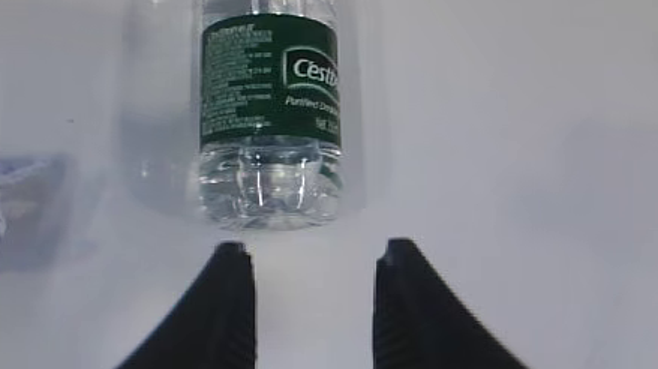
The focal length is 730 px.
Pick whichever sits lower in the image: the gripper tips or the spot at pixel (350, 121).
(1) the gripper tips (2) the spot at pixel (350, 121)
1
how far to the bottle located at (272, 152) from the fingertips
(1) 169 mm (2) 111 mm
1
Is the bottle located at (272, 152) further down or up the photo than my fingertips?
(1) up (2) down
1
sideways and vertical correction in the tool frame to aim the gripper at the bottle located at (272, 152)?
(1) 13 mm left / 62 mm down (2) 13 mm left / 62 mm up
1
